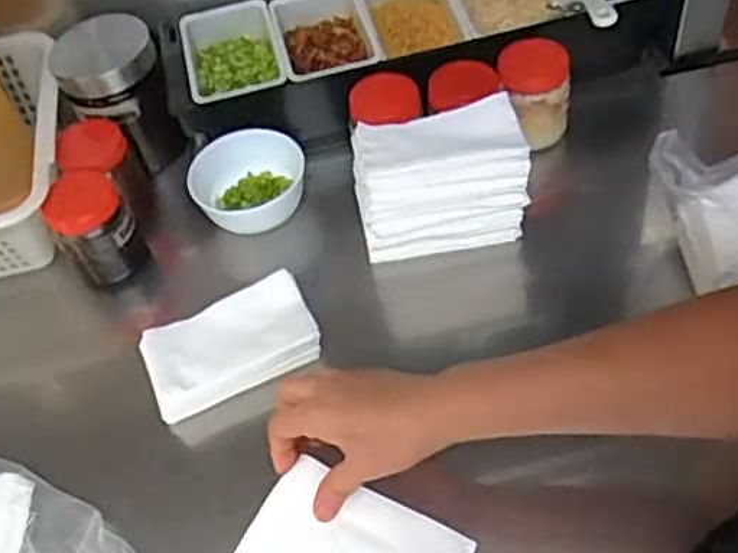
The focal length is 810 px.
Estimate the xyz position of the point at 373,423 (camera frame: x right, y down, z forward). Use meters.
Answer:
(0.003, 0.094, 0.516)

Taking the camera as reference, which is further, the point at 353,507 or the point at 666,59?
the point at 666,59

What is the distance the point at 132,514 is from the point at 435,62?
0.45 metres

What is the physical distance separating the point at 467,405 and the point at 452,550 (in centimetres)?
11.7

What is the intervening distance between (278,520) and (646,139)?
0.54 meters

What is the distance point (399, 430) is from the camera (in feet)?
1.68

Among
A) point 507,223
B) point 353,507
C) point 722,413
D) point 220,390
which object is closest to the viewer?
point 722,413

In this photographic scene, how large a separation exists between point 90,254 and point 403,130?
0.29 metres

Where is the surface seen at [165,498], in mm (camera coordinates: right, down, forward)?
(-152, 166, 606)

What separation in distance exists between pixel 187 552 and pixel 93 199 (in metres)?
0.31

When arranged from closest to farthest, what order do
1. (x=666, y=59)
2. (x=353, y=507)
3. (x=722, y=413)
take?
(x=722, y=413)
(x=353, y=507)
(x=666, y=59)

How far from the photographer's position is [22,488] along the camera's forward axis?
0.56 metres

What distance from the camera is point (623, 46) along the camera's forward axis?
2.743 ft

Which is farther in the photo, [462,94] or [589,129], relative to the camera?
[589,129]

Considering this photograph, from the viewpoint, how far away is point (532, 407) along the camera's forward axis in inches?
19.09

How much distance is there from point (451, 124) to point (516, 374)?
0.26 meters

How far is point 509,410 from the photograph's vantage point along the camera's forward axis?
1.605 feet

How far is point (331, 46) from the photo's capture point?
80.4cm

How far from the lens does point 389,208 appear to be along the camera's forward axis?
0.66 metres

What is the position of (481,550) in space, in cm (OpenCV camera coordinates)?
(7.6, 18.5, 54.4)

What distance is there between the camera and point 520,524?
0.56 metres

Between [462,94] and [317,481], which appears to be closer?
[317,481]

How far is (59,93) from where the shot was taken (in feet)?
2.44
